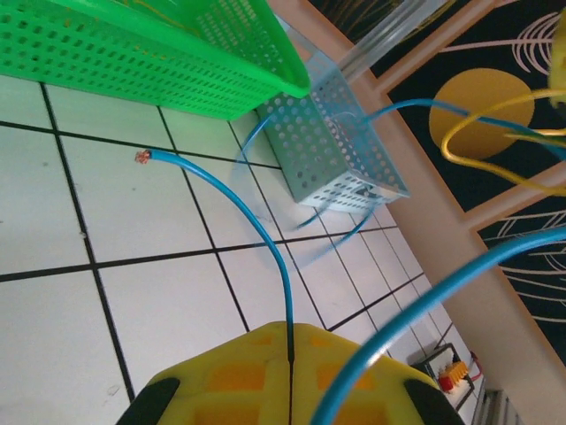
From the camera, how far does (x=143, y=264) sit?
0.233 meters

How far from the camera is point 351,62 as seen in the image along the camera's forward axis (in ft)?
2.597

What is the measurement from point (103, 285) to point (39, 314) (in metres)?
0.036

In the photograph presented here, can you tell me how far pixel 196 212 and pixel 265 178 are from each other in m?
0.132

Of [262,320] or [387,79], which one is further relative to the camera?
[387,79]

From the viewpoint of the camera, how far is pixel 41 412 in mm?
156

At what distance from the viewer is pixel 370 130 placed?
1.918 feet

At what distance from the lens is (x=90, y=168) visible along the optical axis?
0.240 metres

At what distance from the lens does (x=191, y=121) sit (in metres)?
0.359

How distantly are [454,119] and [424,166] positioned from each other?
10.5cm

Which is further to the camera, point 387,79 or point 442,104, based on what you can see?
point 387,79

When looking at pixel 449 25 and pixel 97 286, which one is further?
pixel 449 25

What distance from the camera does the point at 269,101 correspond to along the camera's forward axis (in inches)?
18.23

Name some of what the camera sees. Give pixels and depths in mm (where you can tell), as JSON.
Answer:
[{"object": "light-blue basket", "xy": [336, 150], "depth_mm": 391}, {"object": "blue wire", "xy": [259, 229]}, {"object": "green basket", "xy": [133, 53], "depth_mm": 239}]

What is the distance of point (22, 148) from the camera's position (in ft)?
0.698

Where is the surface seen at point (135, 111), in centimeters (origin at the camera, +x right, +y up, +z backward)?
(-12.8, 9.1, -30.5)

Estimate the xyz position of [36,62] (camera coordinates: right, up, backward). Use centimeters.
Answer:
(-15.5, 9.6, -22.0)

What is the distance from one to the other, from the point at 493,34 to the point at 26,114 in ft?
2.504
